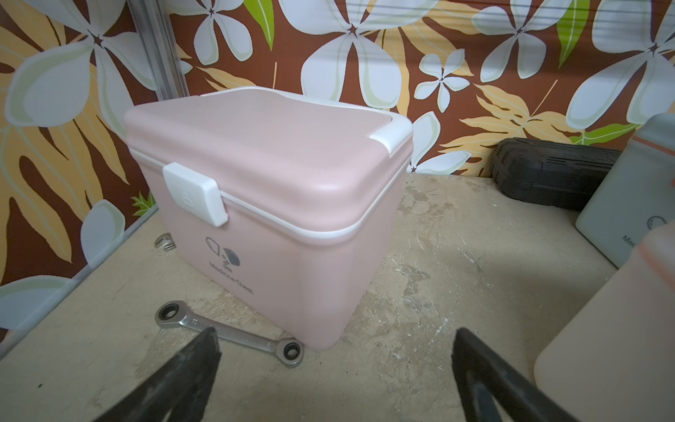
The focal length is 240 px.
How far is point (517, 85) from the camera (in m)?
0.431
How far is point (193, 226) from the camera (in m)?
0.199
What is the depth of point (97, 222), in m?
0.323
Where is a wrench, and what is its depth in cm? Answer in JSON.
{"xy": [233, 334], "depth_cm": 20.6}
